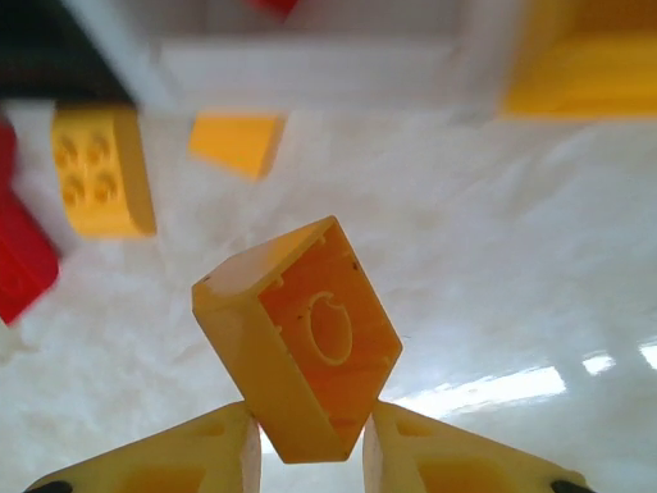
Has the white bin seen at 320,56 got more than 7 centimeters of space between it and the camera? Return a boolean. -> True
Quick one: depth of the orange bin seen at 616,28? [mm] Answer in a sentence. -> In this image, the depth of the orange bin seen at 616,28 is roughly 165 millimeters.
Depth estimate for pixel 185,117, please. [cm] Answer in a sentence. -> In this image, the depth of pixel 185,117 is roughly 21.0 centimeters.
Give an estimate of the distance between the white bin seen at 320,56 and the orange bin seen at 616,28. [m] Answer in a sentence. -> The white bin seen at 320,56 and the orange bin seen at 616,28 are 0.098 meters apart.
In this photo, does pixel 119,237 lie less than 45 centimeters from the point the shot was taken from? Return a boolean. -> True
